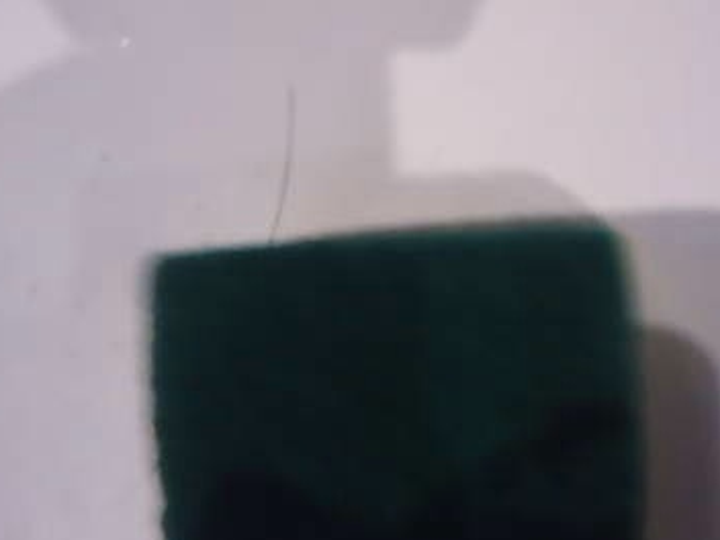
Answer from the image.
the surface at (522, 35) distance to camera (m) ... 0.154
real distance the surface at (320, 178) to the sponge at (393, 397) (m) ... 0.047
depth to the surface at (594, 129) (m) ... 0.148
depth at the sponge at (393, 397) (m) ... 0.133
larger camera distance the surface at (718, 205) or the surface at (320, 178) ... surface at (320, 178)
